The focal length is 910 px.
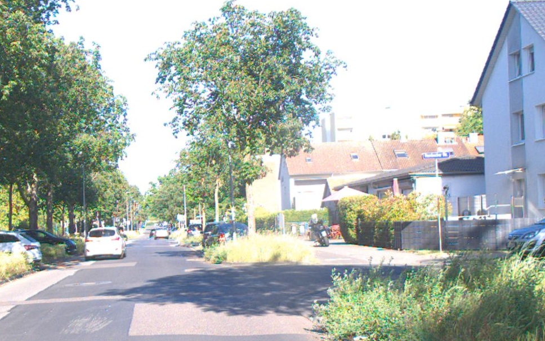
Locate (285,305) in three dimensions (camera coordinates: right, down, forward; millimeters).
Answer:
(243, 2380, 16867)

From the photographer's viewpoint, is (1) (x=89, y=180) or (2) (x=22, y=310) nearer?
(2) (x=22, y=310)

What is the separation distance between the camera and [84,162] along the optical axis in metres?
64.4

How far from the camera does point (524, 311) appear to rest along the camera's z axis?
8.43 meters

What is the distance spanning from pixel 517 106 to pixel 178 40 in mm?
16348

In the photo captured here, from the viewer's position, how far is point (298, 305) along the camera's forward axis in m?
16.8

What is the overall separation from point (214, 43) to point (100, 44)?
10.1m

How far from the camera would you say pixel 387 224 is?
1488 inches

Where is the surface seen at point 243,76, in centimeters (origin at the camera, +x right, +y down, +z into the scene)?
(-107, -324, 3311)

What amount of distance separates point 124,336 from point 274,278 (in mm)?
10790

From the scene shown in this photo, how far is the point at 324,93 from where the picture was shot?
3425cm

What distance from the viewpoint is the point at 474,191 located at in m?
51.5

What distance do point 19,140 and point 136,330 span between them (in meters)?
27.9

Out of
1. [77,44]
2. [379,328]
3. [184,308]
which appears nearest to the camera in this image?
[379,328]

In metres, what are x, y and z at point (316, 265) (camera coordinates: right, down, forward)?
(1.36, 2.83, 28.81)

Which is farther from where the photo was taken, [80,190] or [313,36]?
[80,190]

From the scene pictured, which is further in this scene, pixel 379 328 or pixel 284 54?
pixel 284 54

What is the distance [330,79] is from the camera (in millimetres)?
36262

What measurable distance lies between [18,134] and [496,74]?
890 inches

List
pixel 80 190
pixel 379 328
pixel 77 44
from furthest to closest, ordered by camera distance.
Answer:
1. pixel 80 190
2. pixel 77 44
3. pixel 379 328

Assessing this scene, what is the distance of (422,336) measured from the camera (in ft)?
29.0

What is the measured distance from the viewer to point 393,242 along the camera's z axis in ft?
121

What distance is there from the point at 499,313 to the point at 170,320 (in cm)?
698
